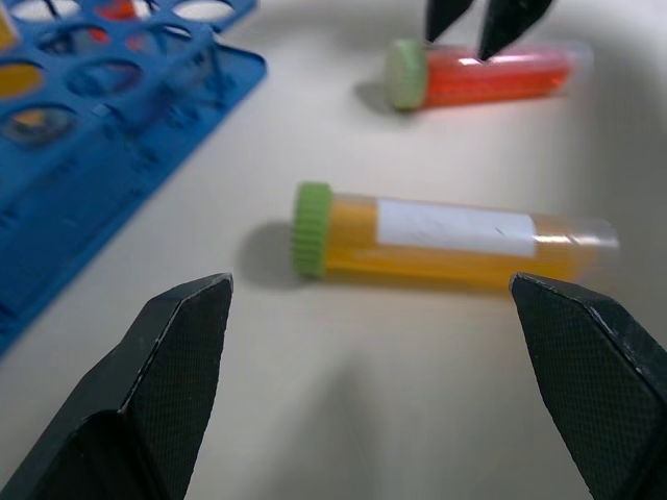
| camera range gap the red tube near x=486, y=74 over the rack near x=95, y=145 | 6.7 centimeters |
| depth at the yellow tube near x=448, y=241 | 14.5 centimeters |
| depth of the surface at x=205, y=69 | 20.4 centimeters |
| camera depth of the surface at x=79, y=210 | 15.3 centimeters |
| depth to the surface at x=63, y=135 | 14.4 centimeters |
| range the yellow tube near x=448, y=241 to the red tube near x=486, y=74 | 12.3 centimeters |
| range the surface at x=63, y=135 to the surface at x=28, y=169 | 1.8 centimeters |
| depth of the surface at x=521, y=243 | 14.4 centimeters |
